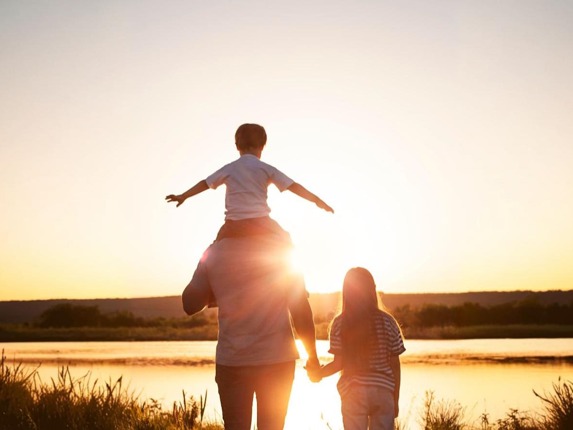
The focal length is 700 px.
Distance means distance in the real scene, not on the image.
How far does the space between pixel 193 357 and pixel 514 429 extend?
67.3 ft

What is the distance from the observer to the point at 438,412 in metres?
10.4

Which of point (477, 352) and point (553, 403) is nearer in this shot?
point (553, 403)

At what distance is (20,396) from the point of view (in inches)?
435

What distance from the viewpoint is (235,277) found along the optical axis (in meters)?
3.99

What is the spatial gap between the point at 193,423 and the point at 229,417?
5.80 metres

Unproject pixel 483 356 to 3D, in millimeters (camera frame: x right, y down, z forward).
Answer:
(7521, 5381, 26524)

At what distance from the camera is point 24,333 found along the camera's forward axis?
54443mm

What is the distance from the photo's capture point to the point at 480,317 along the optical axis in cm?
5059

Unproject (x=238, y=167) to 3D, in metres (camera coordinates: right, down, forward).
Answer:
(-0.29, -0.29, 4.18)

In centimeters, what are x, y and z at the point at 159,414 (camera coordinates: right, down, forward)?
(-181, 284, 995)

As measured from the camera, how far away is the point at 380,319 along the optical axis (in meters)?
6.21

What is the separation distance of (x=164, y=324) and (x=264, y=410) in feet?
181

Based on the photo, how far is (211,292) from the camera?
13.7 feet

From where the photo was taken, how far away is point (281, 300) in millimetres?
3991

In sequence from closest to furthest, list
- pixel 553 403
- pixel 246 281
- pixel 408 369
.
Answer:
pixel 246 281, pixel 553 403, pixel 408 369

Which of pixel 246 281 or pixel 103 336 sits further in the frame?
pixel 103 336

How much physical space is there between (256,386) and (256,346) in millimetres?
245

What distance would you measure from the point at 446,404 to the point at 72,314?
51522 mm

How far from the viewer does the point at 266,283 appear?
13.0 feet

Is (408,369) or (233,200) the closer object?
(233,200)

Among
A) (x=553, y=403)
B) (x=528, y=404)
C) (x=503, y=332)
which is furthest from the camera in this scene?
(x=503, y=332)

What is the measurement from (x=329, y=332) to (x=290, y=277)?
8.71 feet
